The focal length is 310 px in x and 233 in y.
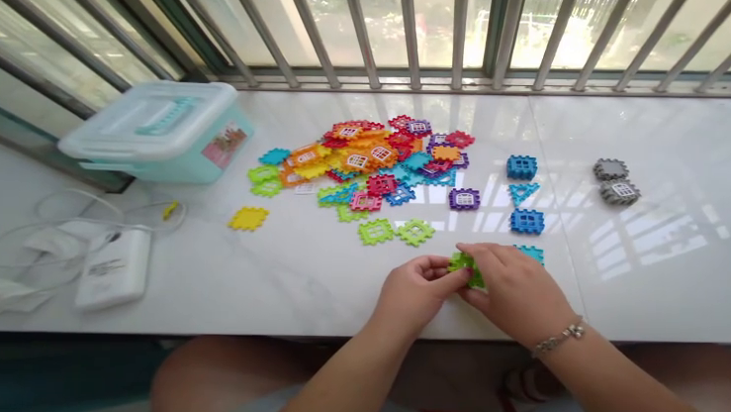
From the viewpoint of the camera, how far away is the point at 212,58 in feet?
2.785

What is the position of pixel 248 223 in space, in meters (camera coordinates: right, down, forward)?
(-0.182, 0.036, 0.578)

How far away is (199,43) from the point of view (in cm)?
81.6

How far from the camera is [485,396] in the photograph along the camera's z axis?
761mm

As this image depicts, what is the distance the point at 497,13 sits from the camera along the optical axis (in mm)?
545

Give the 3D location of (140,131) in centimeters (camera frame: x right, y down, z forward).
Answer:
(-34.6, -16.1, 59.3)

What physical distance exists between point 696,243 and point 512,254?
1.059 metres

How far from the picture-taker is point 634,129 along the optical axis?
2.278ft

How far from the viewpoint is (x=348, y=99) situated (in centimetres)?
77.9

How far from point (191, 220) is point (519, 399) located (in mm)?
904

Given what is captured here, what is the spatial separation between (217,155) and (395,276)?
1.491ft

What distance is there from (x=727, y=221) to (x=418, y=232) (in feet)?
3.437

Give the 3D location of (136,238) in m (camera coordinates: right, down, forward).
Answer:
(-0.335, 0.061, 0.582)

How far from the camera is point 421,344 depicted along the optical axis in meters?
0.975

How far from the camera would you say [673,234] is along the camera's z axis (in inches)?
36.17

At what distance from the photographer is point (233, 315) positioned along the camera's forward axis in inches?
19.15
